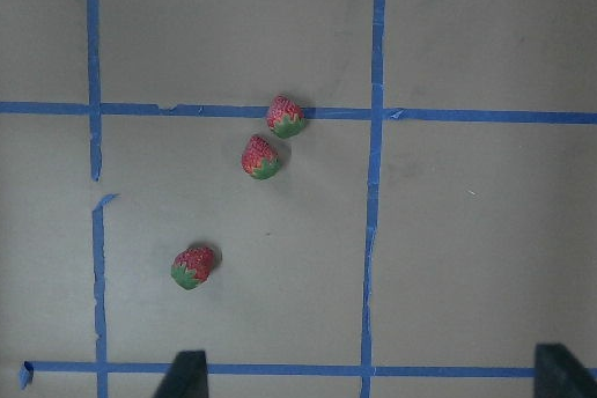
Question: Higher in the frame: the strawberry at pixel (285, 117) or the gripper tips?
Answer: the strawberry at pixel (285, 117)

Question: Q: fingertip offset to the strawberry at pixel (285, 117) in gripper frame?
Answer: 1.9 inches left, 2.7 inches up and 11.2 inches forward

